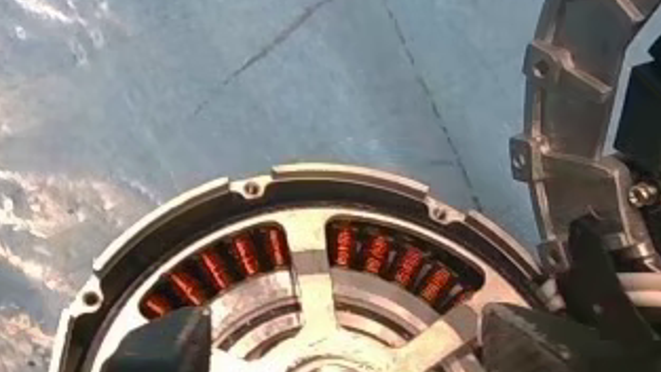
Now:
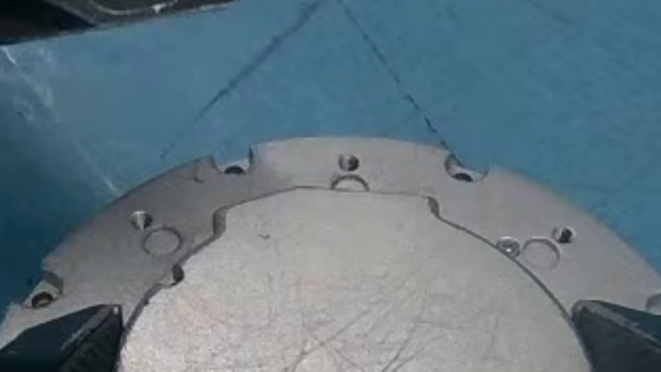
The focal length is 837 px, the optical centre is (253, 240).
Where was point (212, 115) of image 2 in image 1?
[243, 77]
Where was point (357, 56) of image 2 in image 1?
[380, 32]
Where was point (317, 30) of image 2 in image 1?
[348, 3]
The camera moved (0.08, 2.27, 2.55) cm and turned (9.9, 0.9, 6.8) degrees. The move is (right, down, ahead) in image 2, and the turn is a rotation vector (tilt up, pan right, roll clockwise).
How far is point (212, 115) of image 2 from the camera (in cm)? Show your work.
Same point in image 1: (243, 77)
Lens distortion: small
Corrected for the turn = (243, 77) rotated by (-9.9, -0.9, -6.8) degrees = (220, 226)
Shift in y = 226 - 115 = 111 px
Pixels from centre = 226 - 240 = -14 px
Depth = (focal length · move down - pixels from centre · move ahead) / shift = (837 · 2.27 - (-14) · 2.55) / 111 = (1899.99 - (-35.7)) / 111 = 1935.69 / 111 = 17.4 cm
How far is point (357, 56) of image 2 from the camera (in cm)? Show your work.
Same point in image 1: (380, 32)
Lens distortion: small
Corrected for the turn = (380, 32) rotated by (-9.9, -0.9, -6.8) degrees = (347, 168)
Shift in y = 168 - 56 = 112 px
Pixels from centre = 168 - 240 = -72 px
Depth = (focal length · move down - pixels from centre · move ahead) / shift = (837 · 2.27 - (-72) · 2.55) / 112 = (1899.99 - (-183.6)) / 112 = 2083.59 / 112 = 18.6 cm
